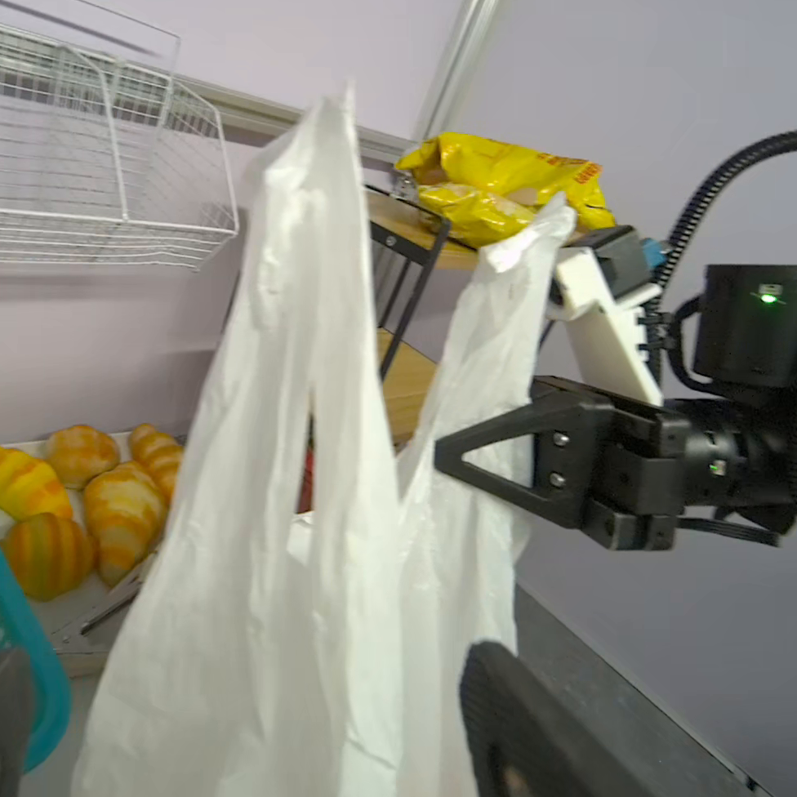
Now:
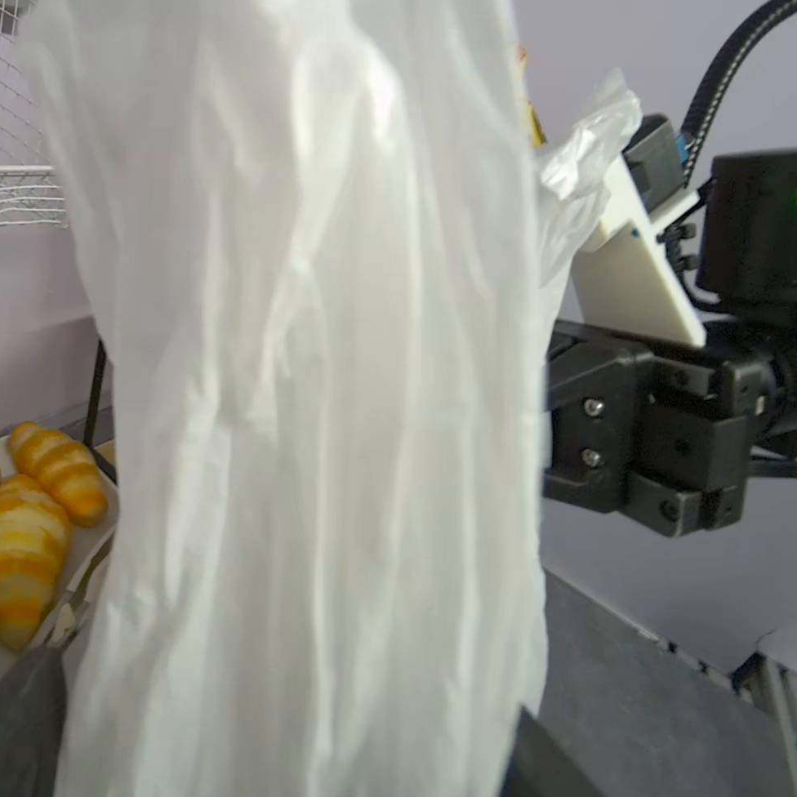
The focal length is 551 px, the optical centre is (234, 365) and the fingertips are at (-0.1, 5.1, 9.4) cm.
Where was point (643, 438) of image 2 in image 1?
[601, 472]
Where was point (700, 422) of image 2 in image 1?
[635, 458]
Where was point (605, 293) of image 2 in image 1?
[593, 359]
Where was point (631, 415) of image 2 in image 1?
[591, 451]
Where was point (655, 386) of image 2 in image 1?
[615, 432]
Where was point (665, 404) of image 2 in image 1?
[622, 447]
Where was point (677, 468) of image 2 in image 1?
[620, 495]
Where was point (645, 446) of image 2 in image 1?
[603, 478]
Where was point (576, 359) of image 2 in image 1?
[551, 401]
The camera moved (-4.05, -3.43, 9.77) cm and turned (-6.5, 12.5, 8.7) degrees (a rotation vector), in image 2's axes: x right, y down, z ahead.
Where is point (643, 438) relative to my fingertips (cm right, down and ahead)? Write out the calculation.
In image 1: (601, 472)
Lens distortion: small
With the camera's turn undone = (601, 472) rotated by (6.5, -12.5, -8.7) degrees = (451, 359)
Parallax in x = 451 - 643 = -192 px
Pixels from centre = 451 - 234 = 217 px
Depth = (focal length * move right - pixels from centre * move ahead) / parallax = (551 * (-4.05) - 217 * 9.77) / (-192) = (-2231.55 - 2120.09) / (-192) = -4351.64 / (-192) = 22.7 cm
Right of the camera ~ 16.8 cm
Down from the camera ~ 2.8 cm
Offset = (right, down, depth) - fingertips = (16.8, 2.8, 22.7) - (-0.1, 5.1, 9.4) = (16.9, -2.3, 13.3) cm
Is that point where the fingertips would close? no
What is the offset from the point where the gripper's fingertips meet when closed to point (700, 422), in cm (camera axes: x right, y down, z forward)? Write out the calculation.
In image 1: (635, 458)
Lens distortion: small
With the camera's turn undone = (635, 458) rotated by (6.5, -12.5, -8.7) degrees = (476, 342)
Parallax in x = 476 - 700 = -224 px
Pixels from centre = 476 - 234 = 242 px
Depth = (focal length * move right - pixels from centre * move ahead) / parallax = (551 * (-4.05) - 242 * 9.77) / (-224) = (-2231.55 - 2364.34) / (-224) = -4595.89 / (-224) = 20.5 cm
Right of the camera = (x - centre x) * depth / focal length = (700 - 234) * 20.5 / 551 = 17.3 cm
Down from the camera = (y - centre y) * depth / focal length = (422 - 365) * 20.5 / 551 = 2.1 cm
Offset = (right, down, depth) - fingertips = (17.3, 2.1, 20.5) - (-0.1, 5.1, 9.4) = (17.4, -3.0, 11.1) cm
Is that point where the fingertips would close? no
